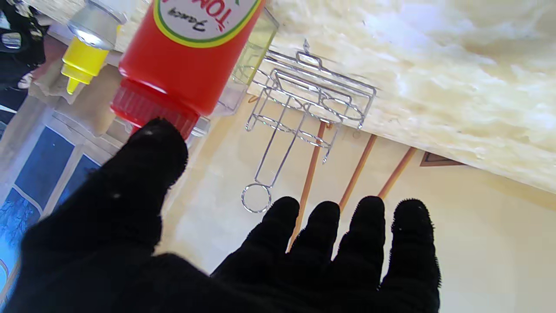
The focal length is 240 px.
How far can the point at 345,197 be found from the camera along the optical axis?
44.2 cm

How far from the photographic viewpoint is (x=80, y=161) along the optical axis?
0.615m

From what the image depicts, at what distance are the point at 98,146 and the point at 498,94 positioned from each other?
762 millimetres

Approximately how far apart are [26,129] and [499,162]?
3.885 ft

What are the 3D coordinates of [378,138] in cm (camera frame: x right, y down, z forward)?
(19.1, -4.0, 44.1)

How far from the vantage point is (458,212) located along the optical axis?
1.188 feet

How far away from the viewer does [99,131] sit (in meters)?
0.624

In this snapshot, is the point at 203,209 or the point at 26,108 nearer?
the point at 203,209

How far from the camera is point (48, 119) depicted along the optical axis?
720 millimetres

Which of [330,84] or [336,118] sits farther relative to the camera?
[336,118]

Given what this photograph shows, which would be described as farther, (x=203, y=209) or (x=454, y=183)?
(x=203, y=209)

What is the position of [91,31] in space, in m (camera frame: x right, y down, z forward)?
(-0.162, -0.113, 0.205)

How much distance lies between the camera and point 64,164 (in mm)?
633

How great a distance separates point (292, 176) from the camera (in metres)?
0.483

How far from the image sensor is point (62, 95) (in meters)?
0.733

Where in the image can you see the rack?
(303, 95)

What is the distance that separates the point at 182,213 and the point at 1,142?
2.622 feet

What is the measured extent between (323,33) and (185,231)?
0.439 metres
